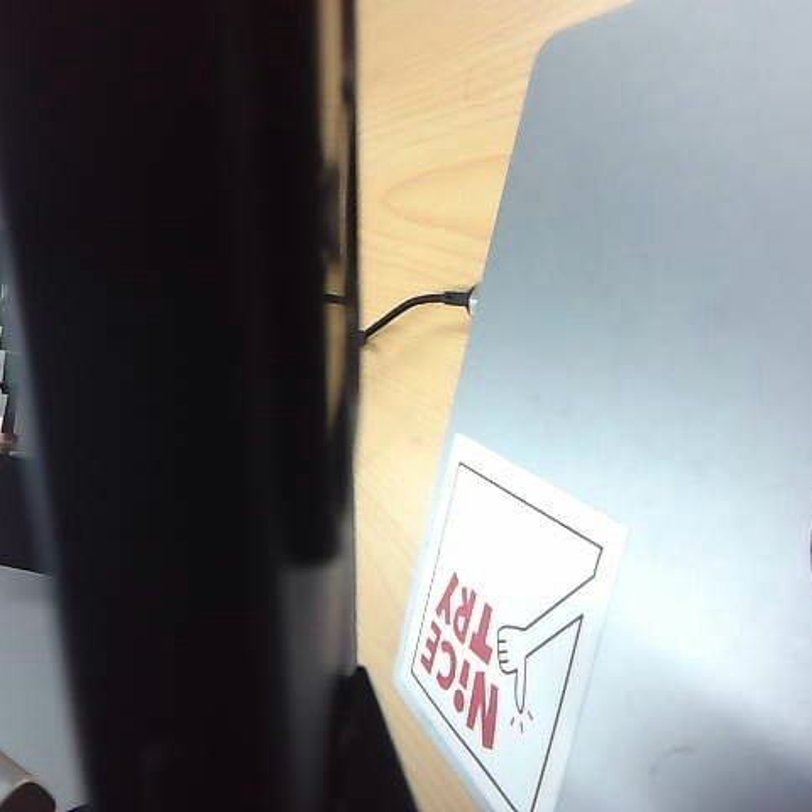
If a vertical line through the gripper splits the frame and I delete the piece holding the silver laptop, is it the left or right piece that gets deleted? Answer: right
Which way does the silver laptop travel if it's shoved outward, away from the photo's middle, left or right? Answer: right
